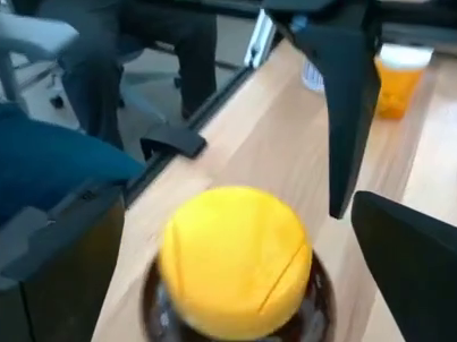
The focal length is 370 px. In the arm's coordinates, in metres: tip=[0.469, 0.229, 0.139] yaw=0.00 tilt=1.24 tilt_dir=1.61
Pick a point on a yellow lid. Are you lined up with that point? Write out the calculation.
Yellow lid: pixel (235, 257)
Going straight down, the gripper lands at: (238, 221)
Error right in the picture ≈ -0.002 m
Error up in the picture ≈ -0.012 m
Picture right, in the arm's axes = (cos(yaw), sin(yaw)) = (cos(0.00), sin(0.00)) = (1.000, 0.000)
Picture up, in the arm's axes = (-sin(yaw), cos(yaw)) = (0.000, 1.000)
Move = error right × picture right + error up × picture up = -0.002 × (1.000, 0.000) + (-0.012) × (0.000, 1.000) = (-0.002, -0.012) m
Target = tip + move = (0.469, 0.229) + (-0.002, -0.012) = (0.467, 0.217) m
Distance to move = √((-0.002)² + (-0.012)²) = 0.012 m
Lined up (within 0.02 m)? 0.012 < 0.02, so yes
